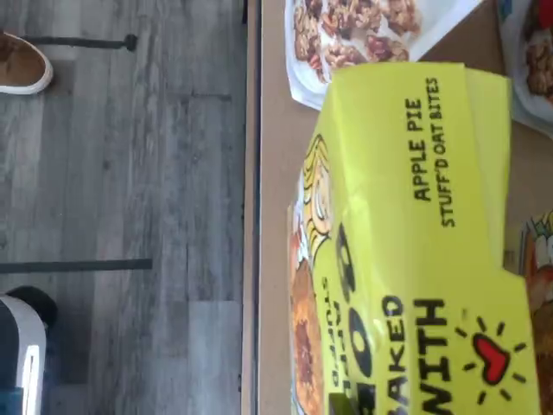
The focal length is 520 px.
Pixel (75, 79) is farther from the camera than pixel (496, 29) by 0.735 meters.
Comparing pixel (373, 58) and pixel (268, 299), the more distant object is pixel (268, 299).
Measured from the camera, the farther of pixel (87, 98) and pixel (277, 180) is pixel (87, 98).
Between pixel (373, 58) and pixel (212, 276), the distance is 0.799 meters.
